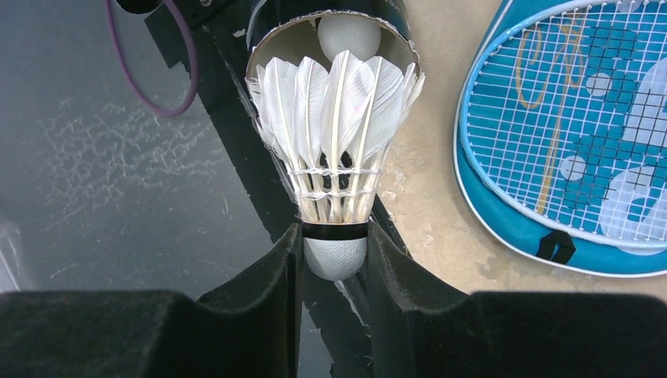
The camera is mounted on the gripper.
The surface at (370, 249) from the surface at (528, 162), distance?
Somewhere around 233 millimetres.
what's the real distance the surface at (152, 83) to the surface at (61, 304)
That's roughly 434 millimetres.
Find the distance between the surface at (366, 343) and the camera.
Maybe 357 millimetres.
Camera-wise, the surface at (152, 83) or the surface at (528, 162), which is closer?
The nearer one is the surface at (528, 162).
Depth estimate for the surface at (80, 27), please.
Approximately 416 millimetres.
